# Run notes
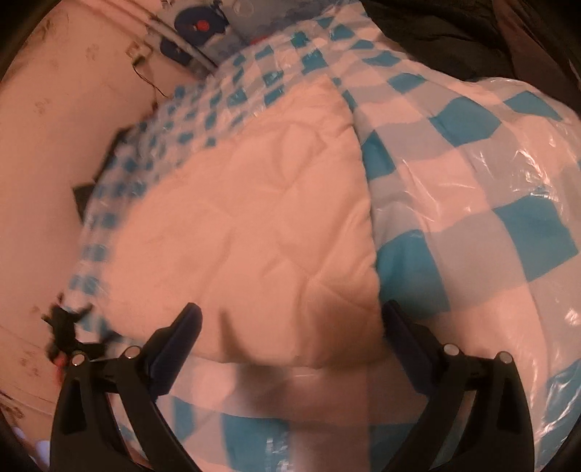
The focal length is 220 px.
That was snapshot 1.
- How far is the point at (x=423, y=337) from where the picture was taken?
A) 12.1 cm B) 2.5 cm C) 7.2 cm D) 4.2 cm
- C) 7.2 cm
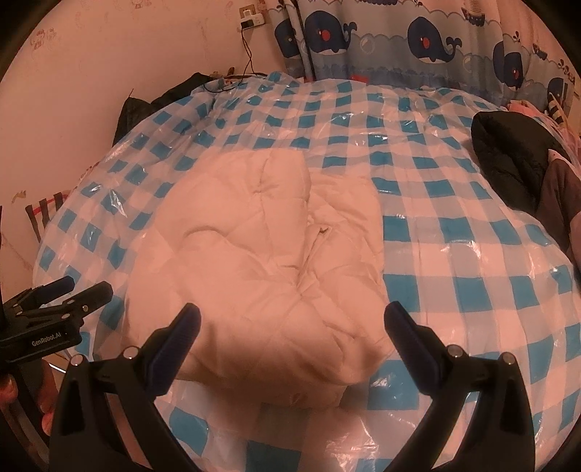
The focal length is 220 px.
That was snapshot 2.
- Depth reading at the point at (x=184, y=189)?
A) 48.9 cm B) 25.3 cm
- B) 25.3 cm
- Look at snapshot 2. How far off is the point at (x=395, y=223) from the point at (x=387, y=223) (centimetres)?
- 1.5 cm
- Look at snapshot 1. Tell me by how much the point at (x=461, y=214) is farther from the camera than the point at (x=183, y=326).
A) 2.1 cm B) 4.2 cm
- A) 2.1 cm
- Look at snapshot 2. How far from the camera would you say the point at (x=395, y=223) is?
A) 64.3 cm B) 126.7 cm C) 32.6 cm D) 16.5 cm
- C) 32.6 cm
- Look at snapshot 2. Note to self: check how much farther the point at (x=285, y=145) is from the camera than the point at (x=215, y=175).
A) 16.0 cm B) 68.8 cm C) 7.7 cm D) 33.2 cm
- D) 33.2 cm
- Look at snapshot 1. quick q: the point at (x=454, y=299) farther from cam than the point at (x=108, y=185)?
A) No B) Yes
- A) No
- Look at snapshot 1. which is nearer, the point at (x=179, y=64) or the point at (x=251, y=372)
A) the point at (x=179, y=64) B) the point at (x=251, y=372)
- B) the point at (x=251, y=372)
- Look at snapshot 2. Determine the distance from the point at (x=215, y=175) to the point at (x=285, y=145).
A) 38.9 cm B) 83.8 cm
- A) 38.9 cm
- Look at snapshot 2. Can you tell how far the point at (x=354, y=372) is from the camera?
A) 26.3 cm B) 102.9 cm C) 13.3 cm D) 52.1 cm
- C) 13.3 cm
